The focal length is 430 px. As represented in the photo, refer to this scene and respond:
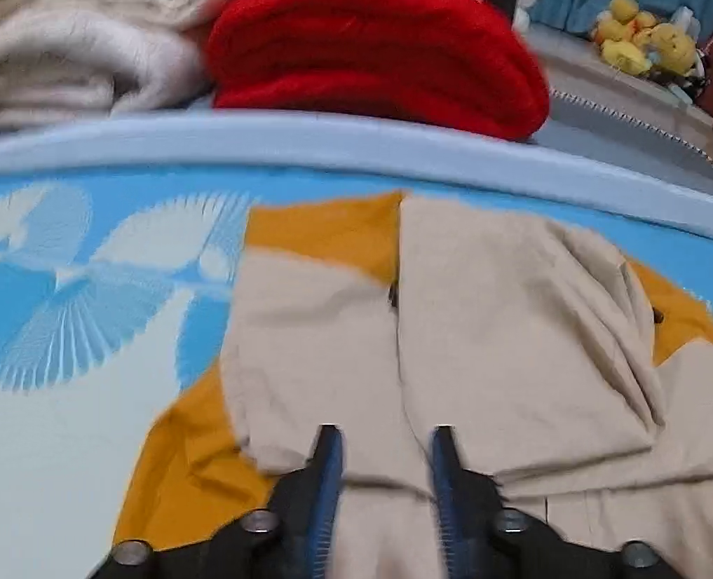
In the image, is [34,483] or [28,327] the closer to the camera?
[34,483]

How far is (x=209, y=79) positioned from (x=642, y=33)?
124.6cm

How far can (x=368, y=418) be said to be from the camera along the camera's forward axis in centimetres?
30.2

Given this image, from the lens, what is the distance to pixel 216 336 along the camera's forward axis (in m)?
0.36

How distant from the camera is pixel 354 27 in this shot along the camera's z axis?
54.6 cm

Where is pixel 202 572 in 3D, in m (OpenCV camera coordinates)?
(-0.029, 0.049, 0.061)

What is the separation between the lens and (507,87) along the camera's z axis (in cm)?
59.8

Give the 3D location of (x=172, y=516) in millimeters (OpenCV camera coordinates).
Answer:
(-123, 143, 235)

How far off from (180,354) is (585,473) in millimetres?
344

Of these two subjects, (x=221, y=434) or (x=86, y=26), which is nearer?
(x=221, y=434)

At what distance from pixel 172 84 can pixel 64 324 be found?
434mm

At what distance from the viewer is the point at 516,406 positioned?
0.31m

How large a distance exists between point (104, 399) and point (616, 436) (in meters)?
0.42

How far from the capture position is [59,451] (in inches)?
10.26

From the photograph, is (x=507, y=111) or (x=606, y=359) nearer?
(x=606, y=359)

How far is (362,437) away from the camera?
290 mm

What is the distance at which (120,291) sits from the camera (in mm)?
384

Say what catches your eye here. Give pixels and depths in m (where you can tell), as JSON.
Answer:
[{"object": "pale blue foam strip", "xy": [321, 146], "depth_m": 0.574}, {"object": "blue-patterned bed cover", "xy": [6, 412]}, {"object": "garment", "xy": [503, 342], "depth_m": 0.348}]
